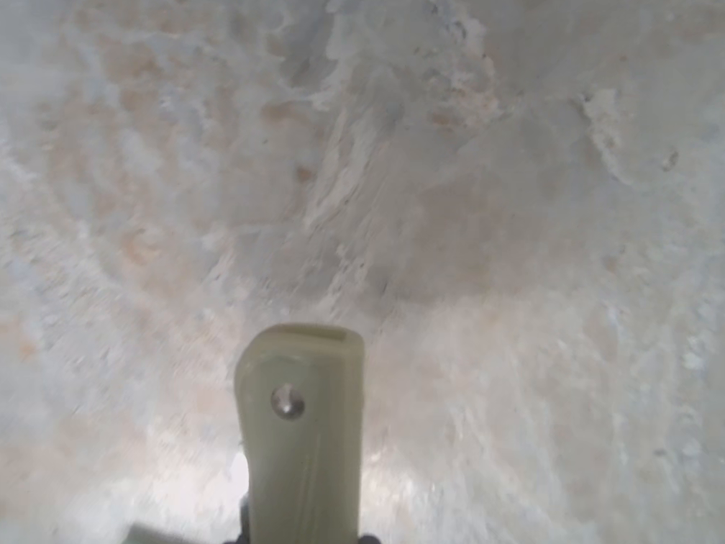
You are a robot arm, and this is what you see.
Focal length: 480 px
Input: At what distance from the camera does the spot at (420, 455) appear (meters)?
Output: 0.157
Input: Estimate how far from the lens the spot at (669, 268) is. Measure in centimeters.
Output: 14.7
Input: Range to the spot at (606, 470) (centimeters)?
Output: 15.8
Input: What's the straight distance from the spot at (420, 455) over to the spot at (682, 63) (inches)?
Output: 4.9
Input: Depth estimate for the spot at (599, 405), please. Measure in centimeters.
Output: 15.4
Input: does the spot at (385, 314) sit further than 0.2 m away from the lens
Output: no
